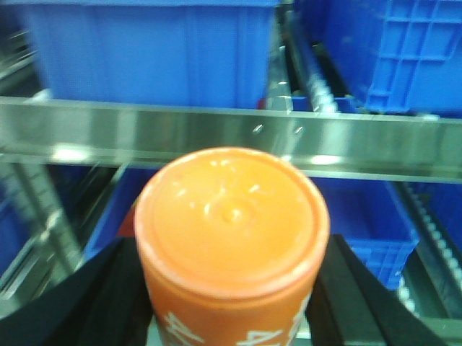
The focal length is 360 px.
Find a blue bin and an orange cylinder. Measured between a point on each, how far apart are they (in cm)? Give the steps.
Blue bin: pixel (154, 52), depth ≈ 44.5 cm
Orange cylinder: pixel (232, 221), depth ≈ 8.5 cm
Offset across the image ≈ 16.7 cm
Depth offset = 44.5 − 8.5 = 36.0 cm
Total distance = √(offset across the image² + depth offset²) = √(16.7² + 36.0²) = 39.7 cm
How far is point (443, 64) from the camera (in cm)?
45.9
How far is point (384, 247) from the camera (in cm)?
86.7
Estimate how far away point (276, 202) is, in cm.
9.0
